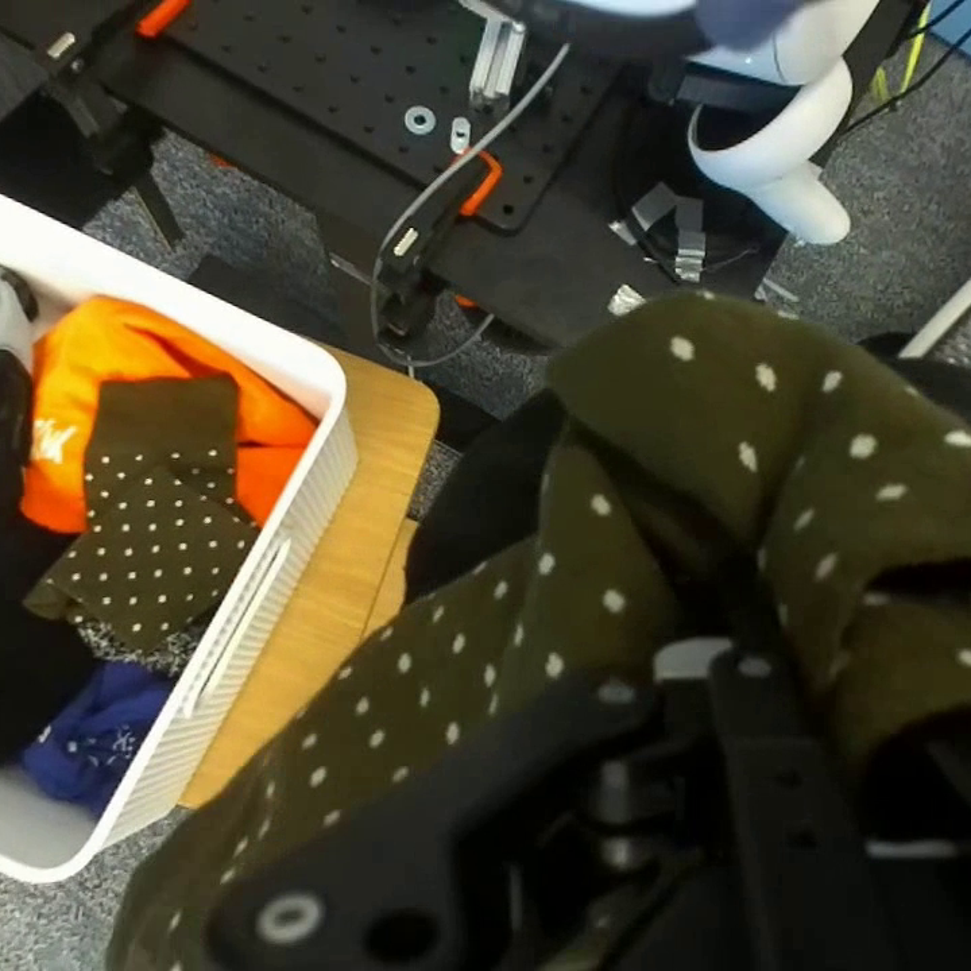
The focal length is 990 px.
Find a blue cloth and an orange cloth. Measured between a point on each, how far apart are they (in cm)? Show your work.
Blue cloth: pixel (81, 753), depth: about 56.2 cm
Orange cloth: pixel (111, 341), depth: about 60.8 cm
Difference across the image: about 24.1 cm
Depth difference = 60.8 - 56.2 = 4.6 cm
Distance = sqrt(difference across the image^2 + depth difference^2) = sqrt(24.1^2 + 4.6^2) = 24.5 cm
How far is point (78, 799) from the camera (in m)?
0.565
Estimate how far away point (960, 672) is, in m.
0.115
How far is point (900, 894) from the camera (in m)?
0.090
